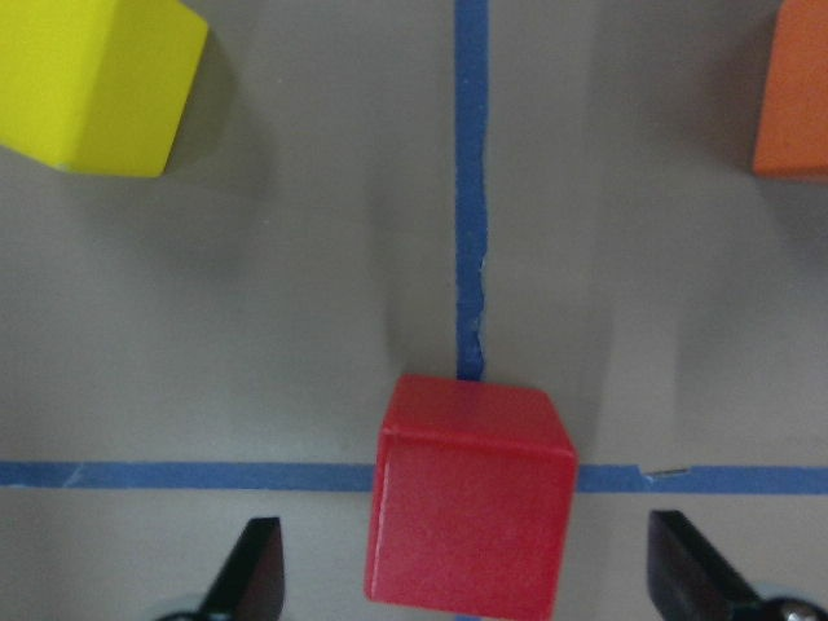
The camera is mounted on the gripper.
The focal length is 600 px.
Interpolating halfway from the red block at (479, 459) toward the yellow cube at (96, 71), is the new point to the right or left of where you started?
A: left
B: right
A: left
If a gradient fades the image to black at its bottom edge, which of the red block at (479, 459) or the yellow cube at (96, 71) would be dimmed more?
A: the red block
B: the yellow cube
A: the red block
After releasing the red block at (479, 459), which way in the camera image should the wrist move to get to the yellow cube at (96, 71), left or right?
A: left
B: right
A: left
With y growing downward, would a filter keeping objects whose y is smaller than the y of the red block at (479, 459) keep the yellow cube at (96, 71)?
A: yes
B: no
A: yes
